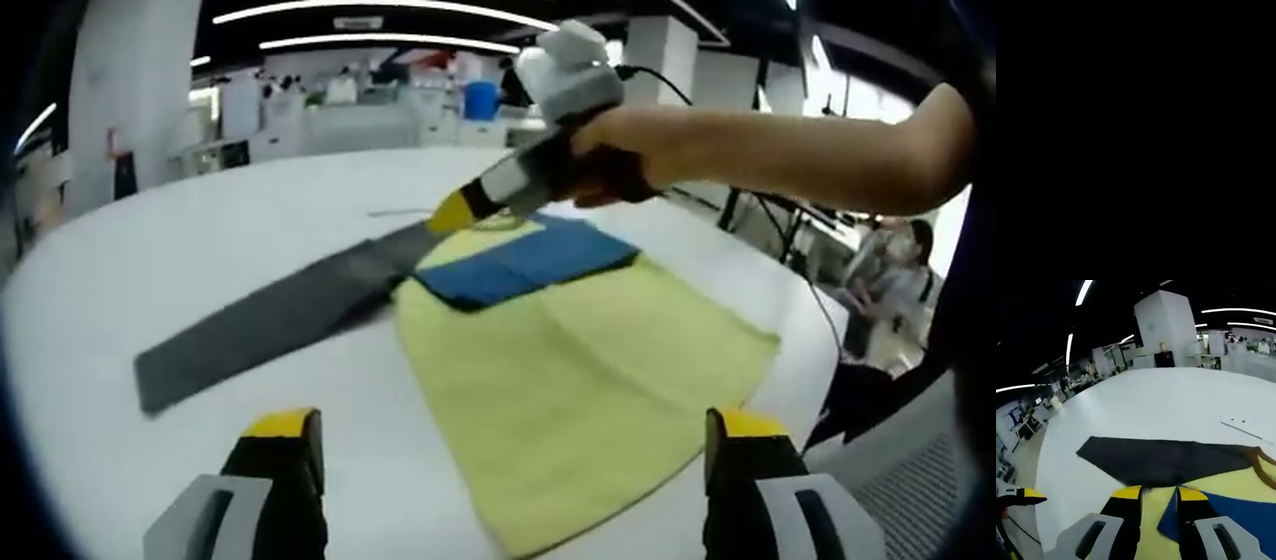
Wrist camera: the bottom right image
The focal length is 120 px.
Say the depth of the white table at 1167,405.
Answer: Approximately 0.421 metres.
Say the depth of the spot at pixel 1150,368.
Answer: Approximately 1.297 metres.
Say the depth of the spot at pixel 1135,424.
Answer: Approximately 0.376 metres.
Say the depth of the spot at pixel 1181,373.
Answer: Approximately 0.786 metres.
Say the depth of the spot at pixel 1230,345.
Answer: Approximately 1.342 metres.
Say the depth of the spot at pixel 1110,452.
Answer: Approximately 0.302 metres.
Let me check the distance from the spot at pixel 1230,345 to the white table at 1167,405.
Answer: Looks like 2.092 metres.
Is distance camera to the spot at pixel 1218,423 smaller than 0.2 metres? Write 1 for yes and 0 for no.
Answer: 0
